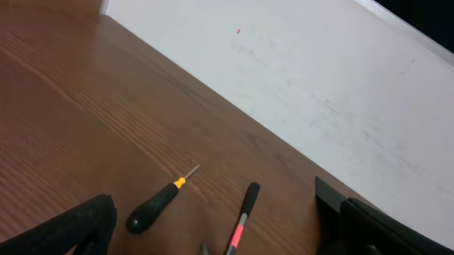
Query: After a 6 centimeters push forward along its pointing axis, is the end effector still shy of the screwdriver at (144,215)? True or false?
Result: true
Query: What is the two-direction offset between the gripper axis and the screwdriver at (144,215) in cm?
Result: left 8.8 centimeters / down 11.7 centimeters
